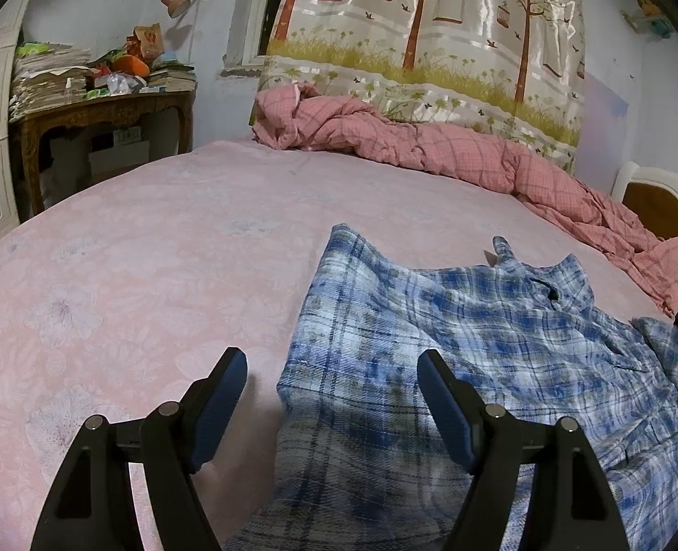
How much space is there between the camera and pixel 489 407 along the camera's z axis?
0.072 meters

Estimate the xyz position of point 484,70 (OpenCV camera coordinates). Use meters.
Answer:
(0.590, -0.812, 0.789)

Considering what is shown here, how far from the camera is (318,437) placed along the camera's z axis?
4.12 inches

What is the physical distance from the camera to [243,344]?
0.171 metres

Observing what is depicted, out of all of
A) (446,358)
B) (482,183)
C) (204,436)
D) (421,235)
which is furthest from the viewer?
(482,183)

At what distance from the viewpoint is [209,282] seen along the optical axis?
21.7 centimetres

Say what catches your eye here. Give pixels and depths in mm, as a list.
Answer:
- bed (147, 269): 215 mm
- blue plaid shirt (470, 338): 196 mm
- rumpled pink quilt (423, 144): 814 mm

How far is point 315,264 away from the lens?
10.64 inches

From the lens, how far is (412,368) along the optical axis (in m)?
0.151

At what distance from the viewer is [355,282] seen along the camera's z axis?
0.603 feet

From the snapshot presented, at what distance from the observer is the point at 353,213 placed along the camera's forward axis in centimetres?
40.8

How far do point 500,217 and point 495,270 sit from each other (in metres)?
0.391

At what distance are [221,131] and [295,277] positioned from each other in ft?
4.259

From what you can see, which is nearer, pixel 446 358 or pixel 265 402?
pixel 265 402

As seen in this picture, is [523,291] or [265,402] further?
[523,291]

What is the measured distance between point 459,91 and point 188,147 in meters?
1.295

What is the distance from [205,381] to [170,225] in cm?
27.6

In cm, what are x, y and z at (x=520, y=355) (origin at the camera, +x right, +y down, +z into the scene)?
(14.8, 6.4, 18.9)
